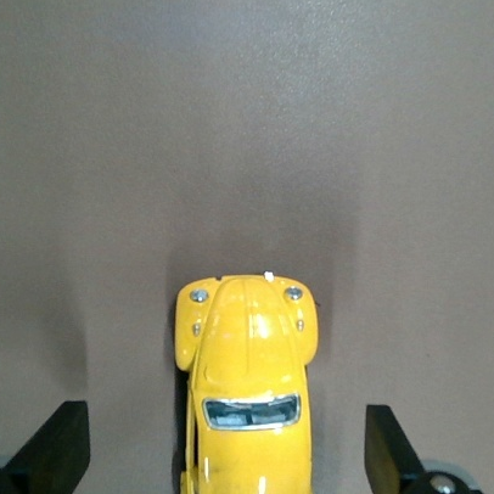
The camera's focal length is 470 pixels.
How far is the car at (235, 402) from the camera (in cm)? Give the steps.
Actual span ≈ 3.8 cm
Endpoints: (186, 402), (308, 402)
Span in pixels = 308 - 186 = 122 px
Distance = focal length · actual span / span in pixels = 470 · 3.8 / 122 = 14.6 cm
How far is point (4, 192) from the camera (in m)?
0.15
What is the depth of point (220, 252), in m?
0.17
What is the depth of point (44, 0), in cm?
15.0
